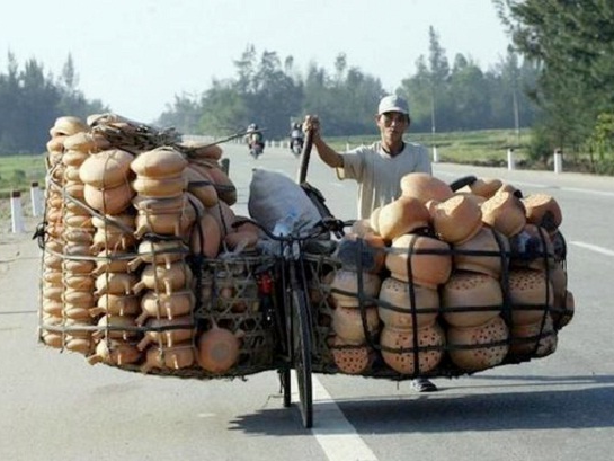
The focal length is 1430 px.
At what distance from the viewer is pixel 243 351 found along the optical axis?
8.06 m

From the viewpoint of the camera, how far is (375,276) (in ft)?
26.1

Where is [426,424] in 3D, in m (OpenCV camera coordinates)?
(0.67, 1.08, 7.97)

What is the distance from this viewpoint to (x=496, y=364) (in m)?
7.95

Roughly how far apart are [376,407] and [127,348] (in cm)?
162

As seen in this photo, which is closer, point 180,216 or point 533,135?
point 180,216

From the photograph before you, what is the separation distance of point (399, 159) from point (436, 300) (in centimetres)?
174

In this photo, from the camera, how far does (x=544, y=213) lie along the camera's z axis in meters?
8.44

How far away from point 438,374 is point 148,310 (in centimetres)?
166

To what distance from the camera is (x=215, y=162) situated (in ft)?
29.2

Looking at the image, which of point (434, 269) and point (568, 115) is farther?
point (568, 115)

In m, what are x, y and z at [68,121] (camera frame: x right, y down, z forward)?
(-1.48, -0.68, 8.83)

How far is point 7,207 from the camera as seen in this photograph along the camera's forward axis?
4328 centimetres

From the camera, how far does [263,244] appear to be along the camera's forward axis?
8397 millimetres

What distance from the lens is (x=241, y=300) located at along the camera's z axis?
8.06 meters

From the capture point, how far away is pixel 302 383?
7.84 m

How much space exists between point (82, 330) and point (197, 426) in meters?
0.88

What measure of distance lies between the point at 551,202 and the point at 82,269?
2791mm

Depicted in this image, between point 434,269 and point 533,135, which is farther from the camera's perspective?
point 533,135

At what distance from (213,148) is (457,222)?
182 cm

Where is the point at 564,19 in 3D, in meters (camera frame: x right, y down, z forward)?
(8.57, -7.00, 47.50)
